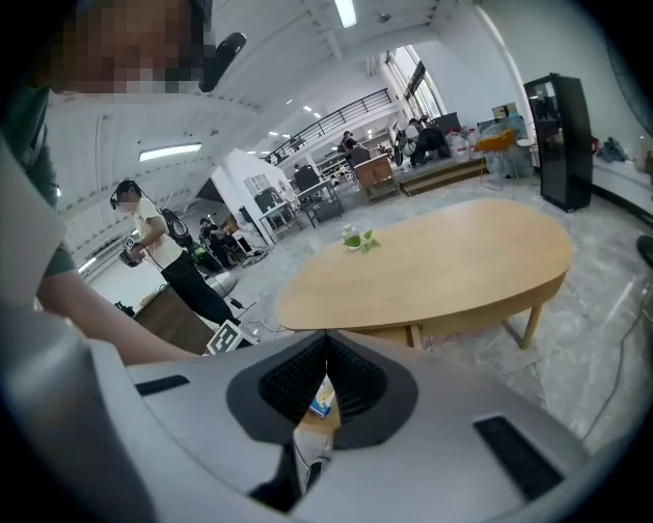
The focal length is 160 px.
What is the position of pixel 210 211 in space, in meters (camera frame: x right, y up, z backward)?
(-4.222, 1.785, -4.742)

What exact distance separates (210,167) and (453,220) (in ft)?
16.863

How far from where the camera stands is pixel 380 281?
418 millimetres

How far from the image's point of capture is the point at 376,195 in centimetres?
284.1

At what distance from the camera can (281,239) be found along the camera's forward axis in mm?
4121

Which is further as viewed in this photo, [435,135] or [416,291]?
[435,135]

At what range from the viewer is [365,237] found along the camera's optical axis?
614mm

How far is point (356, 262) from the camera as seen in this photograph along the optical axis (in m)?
0.557

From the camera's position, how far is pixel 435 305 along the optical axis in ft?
0.907

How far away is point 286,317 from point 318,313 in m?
0.127

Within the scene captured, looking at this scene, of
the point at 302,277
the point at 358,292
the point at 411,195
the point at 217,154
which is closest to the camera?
the point at 358,292

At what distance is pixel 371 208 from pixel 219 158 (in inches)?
156.41

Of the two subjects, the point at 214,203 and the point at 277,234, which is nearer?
the point at 277,234

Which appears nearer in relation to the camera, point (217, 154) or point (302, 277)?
point (302, 277)

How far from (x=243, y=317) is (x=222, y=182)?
4123 millimetres

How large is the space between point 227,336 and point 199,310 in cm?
132.9

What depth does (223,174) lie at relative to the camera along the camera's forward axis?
12.081 ft

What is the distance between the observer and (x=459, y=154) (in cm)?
191.6

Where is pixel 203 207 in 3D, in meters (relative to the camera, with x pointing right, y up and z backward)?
(-4.426, 1.920, -4.604)

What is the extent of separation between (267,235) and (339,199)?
208.9 centimetres

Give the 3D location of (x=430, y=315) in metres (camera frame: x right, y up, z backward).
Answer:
(0.203, -0.109, -0.266)

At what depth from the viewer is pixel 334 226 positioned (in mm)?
2802

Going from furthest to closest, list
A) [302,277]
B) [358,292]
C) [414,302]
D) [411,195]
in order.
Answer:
1. [411,195]
2. [302,277]
3. [358,292]
4. [414,302]
